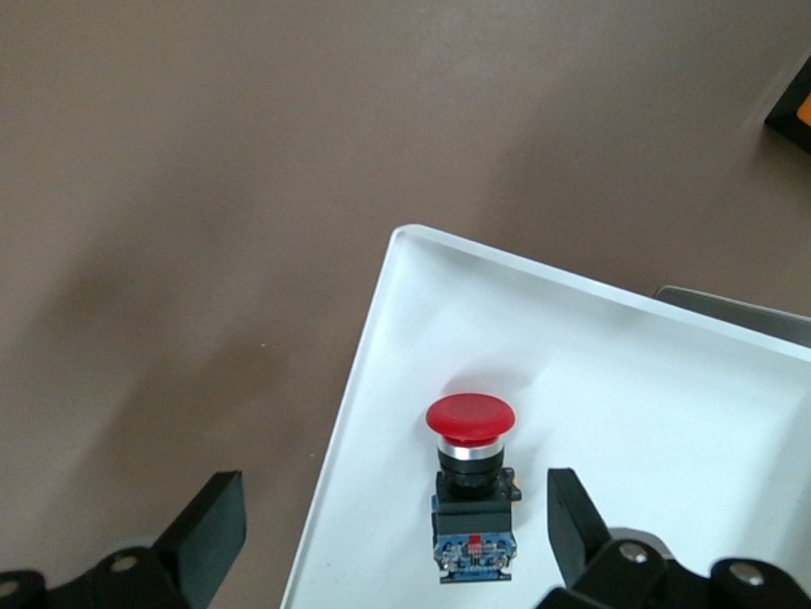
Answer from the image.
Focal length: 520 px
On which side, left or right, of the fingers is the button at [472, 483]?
right
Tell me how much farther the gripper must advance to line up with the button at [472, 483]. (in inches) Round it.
2
